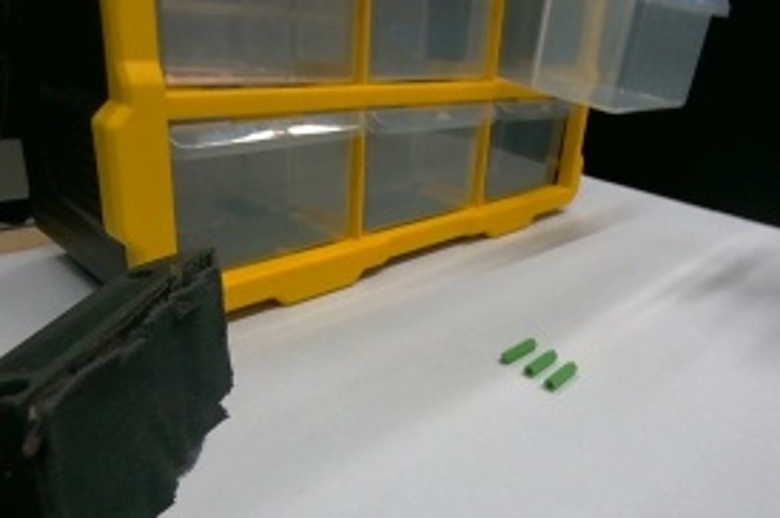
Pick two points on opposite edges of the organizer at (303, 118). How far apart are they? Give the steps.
True span ~ 39.9 cm
Edge pixels: (29, 111), (585, 111)
Span in pixels = 585 - 29 = 556 px
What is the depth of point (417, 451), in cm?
25.3
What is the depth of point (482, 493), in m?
0.23
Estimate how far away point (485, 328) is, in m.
0.35
